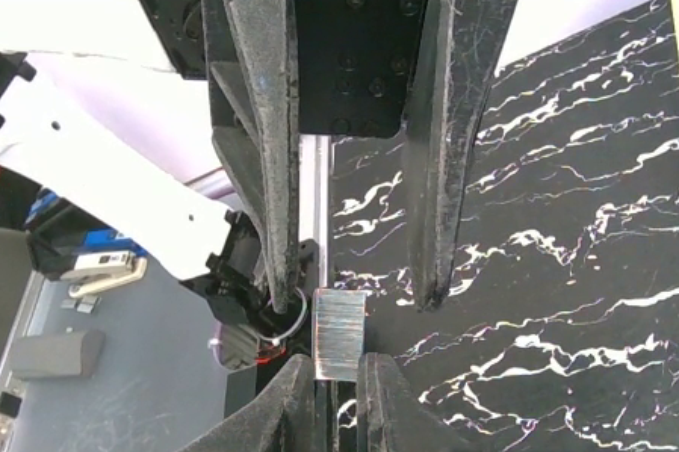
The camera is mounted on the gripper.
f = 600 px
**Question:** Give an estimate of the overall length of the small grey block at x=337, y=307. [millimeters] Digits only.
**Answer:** 23

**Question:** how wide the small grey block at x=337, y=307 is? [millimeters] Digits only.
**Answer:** 12

